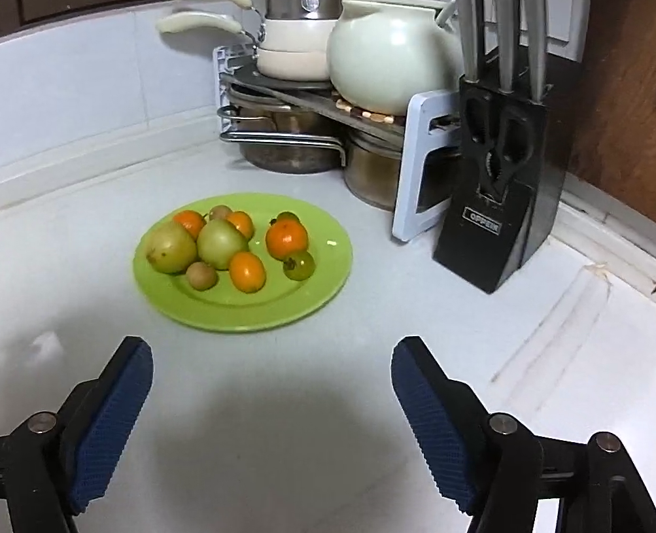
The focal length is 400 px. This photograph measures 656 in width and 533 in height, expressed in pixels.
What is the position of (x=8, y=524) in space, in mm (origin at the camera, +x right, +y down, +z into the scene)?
(-206, 188, 168)

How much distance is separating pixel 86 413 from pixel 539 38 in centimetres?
31.2

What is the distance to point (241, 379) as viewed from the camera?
0.988 feet

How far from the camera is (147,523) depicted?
20.1 centimetres

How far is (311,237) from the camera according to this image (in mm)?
433

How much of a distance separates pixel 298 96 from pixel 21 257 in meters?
0.401

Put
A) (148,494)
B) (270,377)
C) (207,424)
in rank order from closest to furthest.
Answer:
(148,494) → (207,424) → (270,377)

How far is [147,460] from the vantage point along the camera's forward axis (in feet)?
0.777

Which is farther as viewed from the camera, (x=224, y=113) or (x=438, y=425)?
(x=224, y=113)

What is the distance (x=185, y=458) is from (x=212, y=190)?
1.237ft

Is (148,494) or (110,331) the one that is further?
(110,331)

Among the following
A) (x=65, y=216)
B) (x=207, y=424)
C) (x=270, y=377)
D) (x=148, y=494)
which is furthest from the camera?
(x=65, y=216)

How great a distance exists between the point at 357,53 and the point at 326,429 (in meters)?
0.343

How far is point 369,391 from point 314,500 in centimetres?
9.8

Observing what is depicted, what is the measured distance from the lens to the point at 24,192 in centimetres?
47.7

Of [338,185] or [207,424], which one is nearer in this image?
[207,424]

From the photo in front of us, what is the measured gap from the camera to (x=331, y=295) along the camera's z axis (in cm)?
35.4

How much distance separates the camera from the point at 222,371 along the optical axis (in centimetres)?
30.5

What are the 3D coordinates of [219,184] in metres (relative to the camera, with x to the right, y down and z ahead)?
(-0.151, -0.115, 0.540)

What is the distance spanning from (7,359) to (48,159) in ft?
1.161

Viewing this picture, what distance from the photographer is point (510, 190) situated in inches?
13.43

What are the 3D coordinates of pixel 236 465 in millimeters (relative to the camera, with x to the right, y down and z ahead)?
(-57, 136, 245)

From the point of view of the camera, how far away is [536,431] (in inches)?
10.65
